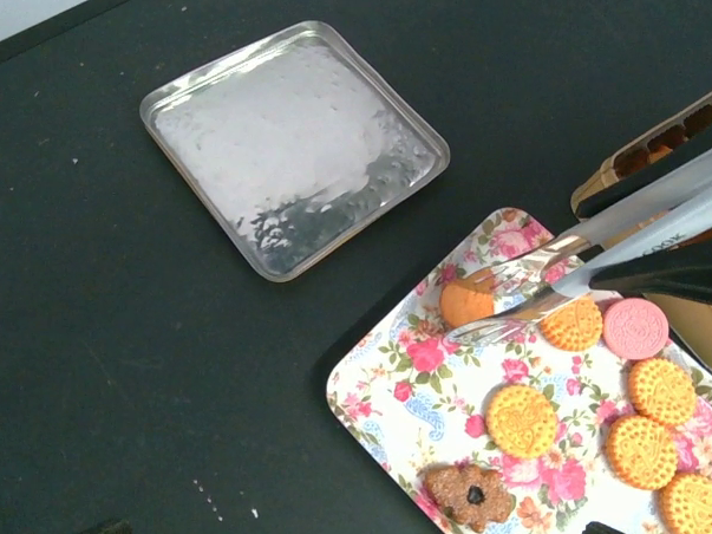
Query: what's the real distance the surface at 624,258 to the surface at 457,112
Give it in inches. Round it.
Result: 10 inches
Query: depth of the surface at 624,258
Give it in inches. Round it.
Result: 9 inches
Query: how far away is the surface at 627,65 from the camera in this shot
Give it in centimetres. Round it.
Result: 49 centimetres
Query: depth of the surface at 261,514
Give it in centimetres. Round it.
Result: 31 centimetres
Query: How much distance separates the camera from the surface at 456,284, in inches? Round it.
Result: 14 inches
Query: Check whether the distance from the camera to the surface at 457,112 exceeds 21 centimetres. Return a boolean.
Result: True
